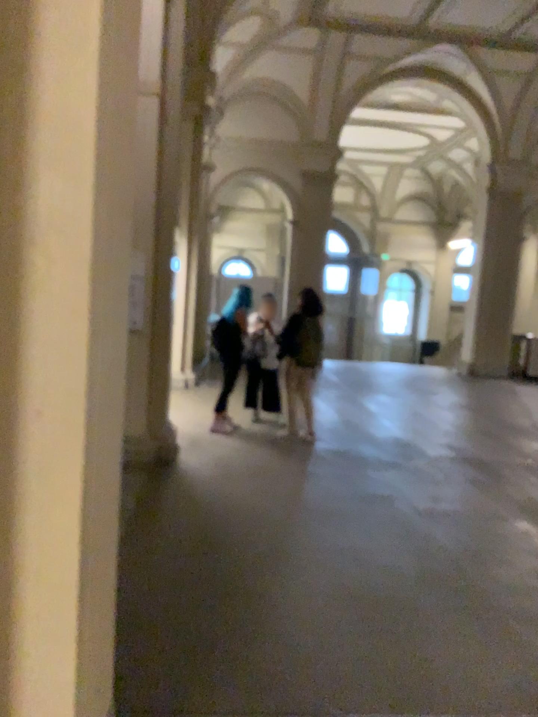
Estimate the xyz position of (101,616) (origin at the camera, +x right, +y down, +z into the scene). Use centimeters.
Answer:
(-47, 72, 169)

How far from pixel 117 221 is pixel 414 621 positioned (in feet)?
7.96

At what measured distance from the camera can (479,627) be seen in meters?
2.96

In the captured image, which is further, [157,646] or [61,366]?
[157,646]

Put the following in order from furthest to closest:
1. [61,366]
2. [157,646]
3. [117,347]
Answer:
1. [157,646]
2. [117,347]
3. [61,366]

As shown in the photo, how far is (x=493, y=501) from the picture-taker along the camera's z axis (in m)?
4.84

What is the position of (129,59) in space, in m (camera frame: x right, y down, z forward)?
(-0.35, -0.74, 1.50)

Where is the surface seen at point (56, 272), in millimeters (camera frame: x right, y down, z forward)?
(-444, -176, 1261)

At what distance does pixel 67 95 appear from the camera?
1.23 meters

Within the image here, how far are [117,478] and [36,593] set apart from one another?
500 millimetres

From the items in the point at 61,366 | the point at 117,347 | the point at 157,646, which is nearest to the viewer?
the point at 61,366

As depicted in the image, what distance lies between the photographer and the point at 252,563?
349cm

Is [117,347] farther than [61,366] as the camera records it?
Yes

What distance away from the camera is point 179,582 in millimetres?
3189

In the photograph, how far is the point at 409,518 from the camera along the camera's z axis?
4.37 metres

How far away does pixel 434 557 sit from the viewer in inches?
148

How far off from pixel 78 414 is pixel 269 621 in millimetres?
1995

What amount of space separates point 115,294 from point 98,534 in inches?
25.3

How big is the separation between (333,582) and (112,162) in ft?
8.69

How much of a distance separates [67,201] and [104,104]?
238 mm

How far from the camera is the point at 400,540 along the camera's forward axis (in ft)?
13.0

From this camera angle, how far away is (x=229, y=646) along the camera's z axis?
2.65 m
